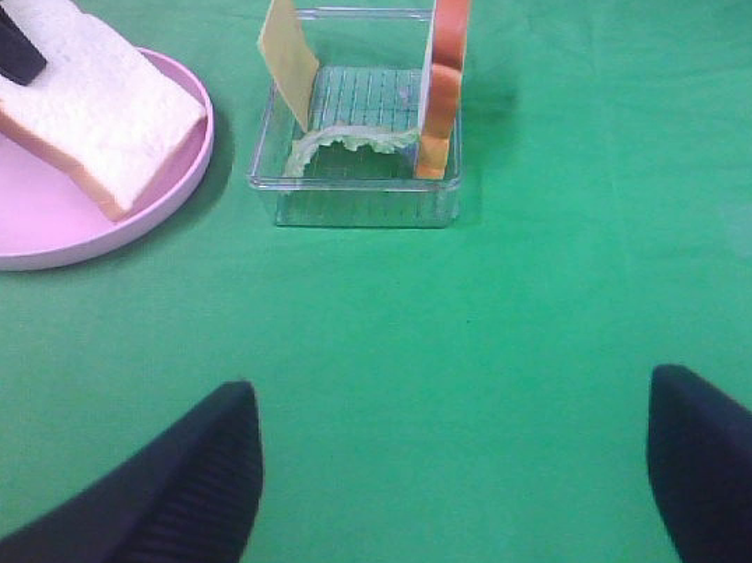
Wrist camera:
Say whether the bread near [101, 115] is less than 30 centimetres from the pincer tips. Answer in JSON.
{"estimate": false}

